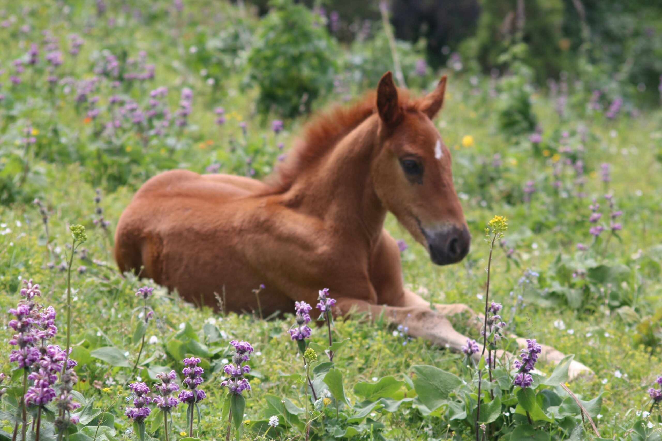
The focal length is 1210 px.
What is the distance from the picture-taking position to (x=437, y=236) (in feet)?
22.6

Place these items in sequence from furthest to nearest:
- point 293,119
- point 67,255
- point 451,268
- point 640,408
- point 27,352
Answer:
point 293,119, point 451,268, point 67,255, point 640,408, point 27,352

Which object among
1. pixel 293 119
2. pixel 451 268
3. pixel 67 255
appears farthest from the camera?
pixel 293 119

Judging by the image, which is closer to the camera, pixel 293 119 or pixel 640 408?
pixel 640 408

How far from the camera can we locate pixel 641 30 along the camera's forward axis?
2928cm

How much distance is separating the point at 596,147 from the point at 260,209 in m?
8.31

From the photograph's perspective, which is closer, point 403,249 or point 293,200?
point 293,200

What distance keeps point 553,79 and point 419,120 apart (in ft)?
63.5

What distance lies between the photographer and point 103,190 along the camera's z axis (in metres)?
10.6

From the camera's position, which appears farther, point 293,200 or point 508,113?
point 508,113

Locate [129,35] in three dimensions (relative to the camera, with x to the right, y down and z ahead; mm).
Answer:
(-3082, -2823, 18453)

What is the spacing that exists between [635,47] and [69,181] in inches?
772

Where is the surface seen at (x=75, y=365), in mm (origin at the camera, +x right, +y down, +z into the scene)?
(-905, 514, 4285)

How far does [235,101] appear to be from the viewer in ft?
53.1

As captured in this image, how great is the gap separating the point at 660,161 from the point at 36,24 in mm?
9419

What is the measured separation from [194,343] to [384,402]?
1143mm

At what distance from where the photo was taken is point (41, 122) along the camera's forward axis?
11148 mm

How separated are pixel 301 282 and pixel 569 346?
1.69 meters

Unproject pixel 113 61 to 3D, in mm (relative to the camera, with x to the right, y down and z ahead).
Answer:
(-2377, -1742, 13219)

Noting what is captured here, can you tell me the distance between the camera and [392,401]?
5090 millimetres

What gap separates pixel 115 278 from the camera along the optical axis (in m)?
7.32

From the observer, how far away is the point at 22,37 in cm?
1680

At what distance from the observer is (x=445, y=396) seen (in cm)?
513
